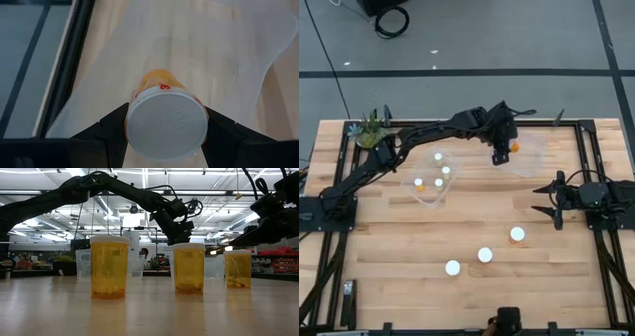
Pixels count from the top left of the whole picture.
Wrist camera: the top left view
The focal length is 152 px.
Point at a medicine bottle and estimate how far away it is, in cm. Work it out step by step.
Position in the image: (166, 122)
Endpoints: (135, 150), (190, 92)
Span in the image = sqrt((190 - 135)^2 + (150 - 92)^2) = 80 px
Physical span: about 4.2 cm
Depth = focal length * physical span / span in the image = 152 * 4.2 / 80 = 8.0 cm
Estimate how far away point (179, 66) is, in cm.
18.1
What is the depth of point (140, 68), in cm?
18.1
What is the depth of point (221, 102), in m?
0.166
